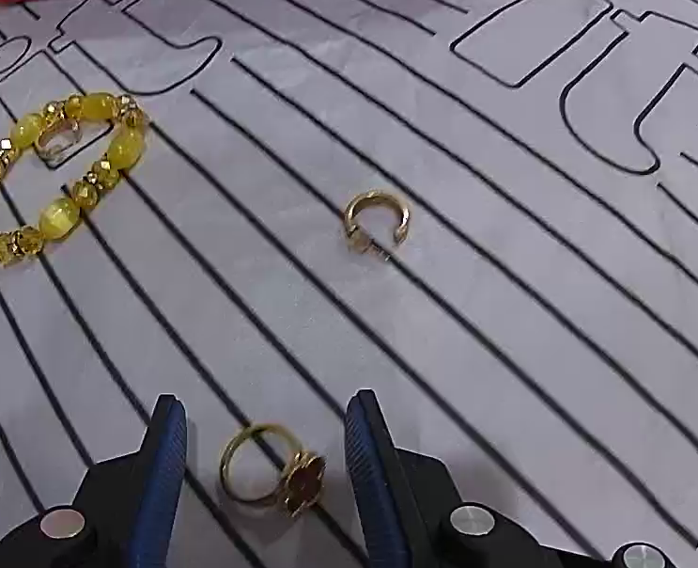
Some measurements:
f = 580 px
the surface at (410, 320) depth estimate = 5.6in
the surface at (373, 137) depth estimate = 6.7in
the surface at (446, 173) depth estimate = 6.4in
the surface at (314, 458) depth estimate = 4.7in
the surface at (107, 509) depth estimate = 3.1in
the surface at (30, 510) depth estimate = 4.8in
